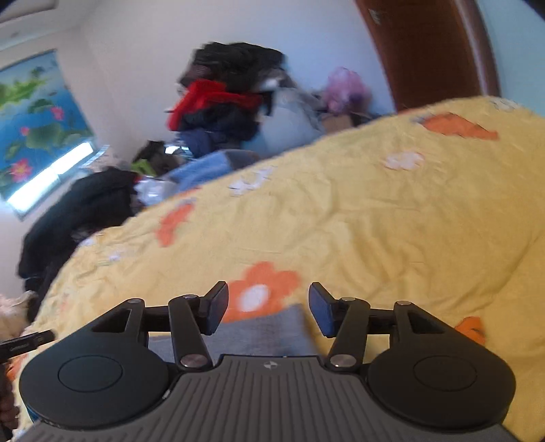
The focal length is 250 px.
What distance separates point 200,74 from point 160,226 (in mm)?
1489

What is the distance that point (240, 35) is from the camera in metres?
1.725

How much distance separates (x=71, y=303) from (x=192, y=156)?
1.299 metres

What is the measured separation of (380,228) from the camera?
0.822 feet

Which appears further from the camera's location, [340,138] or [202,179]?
[202,179]

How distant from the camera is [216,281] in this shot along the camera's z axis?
0.310 metres

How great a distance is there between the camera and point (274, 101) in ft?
5.375

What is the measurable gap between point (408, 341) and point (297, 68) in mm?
2252

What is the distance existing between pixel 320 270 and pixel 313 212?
0.342ft

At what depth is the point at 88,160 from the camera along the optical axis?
202.4 centimetres

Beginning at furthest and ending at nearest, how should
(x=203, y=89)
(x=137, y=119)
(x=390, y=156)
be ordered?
(x=137, y=119), (x=203, y=89), (x=390, y=156)

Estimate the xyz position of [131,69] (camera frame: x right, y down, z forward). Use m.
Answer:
(-1.497, -1.721, 2.056)

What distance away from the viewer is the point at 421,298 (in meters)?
0.168

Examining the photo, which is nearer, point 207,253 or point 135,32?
point 207,253

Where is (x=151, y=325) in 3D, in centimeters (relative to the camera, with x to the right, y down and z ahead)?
(-4.5, 3.7, 8.4)

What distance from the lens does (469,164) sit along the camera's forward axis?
25.2 centimetres

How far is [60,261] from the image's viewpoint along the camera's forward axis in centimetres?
62.1

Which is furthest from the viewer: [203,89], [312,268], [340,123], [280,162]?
[340,123]

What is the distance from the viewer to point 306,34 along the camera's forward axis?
5.311 feet

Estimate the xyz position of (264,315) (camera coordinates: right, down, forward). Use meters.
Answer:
(-0.005, 0.082, 0.226)

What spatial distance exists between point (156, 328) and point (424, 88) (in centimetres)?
235.2

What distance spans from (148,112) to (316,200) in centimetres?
276.7

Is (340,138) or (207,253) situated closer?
(207,253)
